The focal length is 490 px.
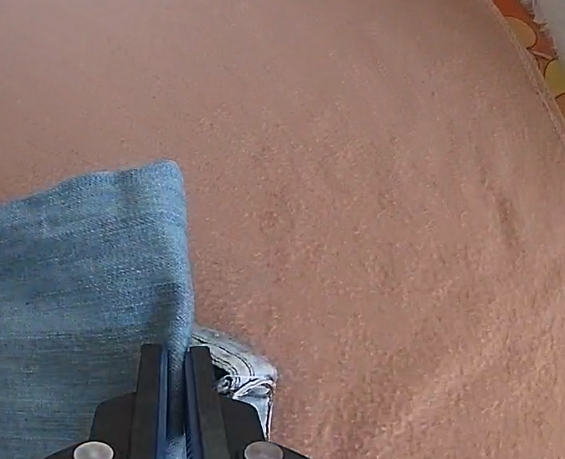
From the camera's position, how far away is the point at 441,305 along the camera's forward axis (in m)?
0.187

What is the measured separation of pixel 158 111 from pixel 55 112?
72 millimetres

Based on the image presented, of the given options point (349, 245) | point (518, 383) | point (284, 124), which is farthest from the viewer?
point (284, 124)

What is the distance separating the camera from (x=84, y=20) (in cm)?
31.3

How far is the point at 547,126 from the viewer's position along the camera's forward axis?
0.220m

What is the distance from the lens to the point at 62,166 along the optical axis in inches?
9.76

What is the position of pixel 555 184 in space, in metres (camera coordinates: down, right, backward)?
(-0.020, 0.130, -0.205)

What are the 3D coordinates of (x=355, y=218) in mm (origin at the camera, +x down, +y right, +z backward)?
(-5, 32, -210)

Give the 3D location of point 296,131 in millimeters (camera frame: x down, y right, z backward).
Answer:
(-47, 7, -236)

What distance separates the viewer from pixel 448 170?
0.707ft

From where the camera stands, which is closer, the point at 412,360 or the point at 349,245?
the point at 412,360

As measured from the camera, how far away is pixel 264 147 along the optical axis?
23.4 cm

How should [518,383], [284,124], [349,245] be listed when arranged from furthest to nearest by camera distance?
[284,124], [349,245], [518,383]

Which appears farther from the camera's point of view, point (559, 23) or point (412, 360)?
point (559, 23)

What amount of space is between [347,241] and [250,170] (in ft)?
0.191

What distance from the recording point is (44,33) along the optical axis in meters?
0.316

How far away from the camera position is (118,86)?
0.272m

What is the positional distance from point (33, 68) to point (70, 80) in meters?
0.042

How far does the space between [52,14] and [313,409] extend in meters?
0.338

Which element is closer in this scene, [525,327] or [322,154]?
[525,327]

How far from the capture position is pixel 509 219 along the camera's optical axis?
201 mm

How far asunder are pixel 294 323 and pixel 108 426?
4.42 inches

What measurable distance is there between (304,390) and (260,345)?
0.025 m
